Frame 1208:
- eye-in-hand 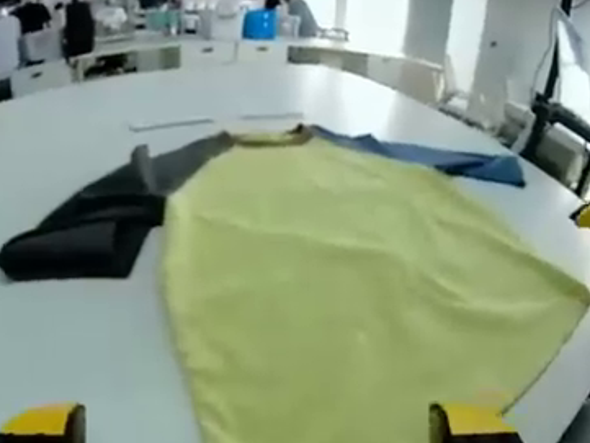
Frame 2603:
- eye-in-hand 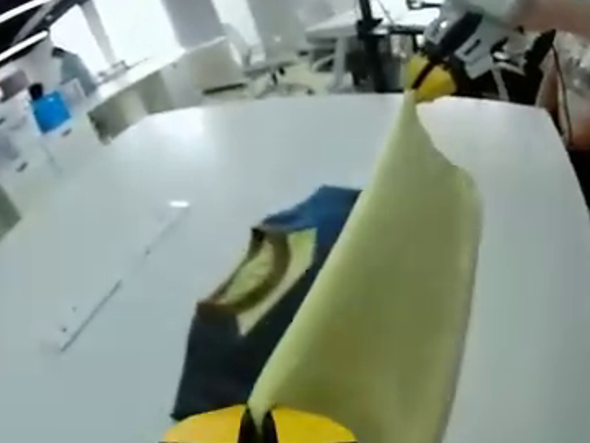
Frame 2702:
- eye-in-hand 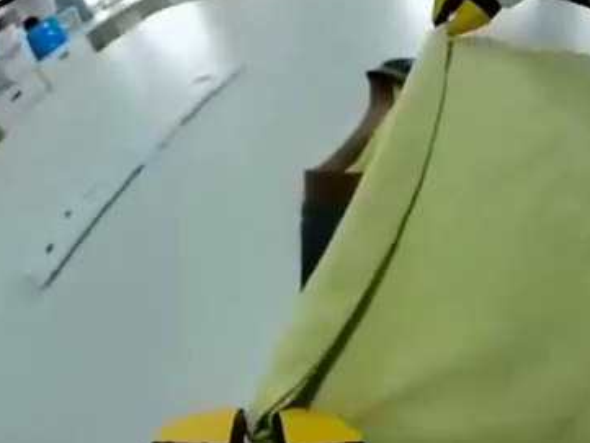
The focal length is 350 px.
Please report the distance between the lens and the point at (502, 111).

approximately 193 mm

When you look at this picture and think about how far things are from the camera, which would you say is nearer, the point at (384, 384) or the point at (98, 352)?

the point at (384, 384)

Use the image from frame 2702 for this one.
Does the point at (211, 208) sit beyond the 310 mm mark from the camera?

no

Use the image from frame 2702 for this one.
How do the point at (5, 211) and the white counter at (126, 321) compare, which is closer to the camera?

the white counter at (126, 321)

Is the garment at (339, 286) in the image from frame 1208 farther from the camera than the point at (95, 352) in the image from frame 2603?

no

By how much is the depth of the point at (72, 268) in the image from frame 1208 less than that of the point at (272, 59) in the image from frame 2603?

2880 mm

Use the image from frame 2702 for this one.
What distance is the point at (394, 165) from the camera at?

approximately 177 mm

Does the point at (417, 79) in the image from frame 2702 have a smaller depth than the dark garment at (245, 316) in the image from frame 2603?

yes

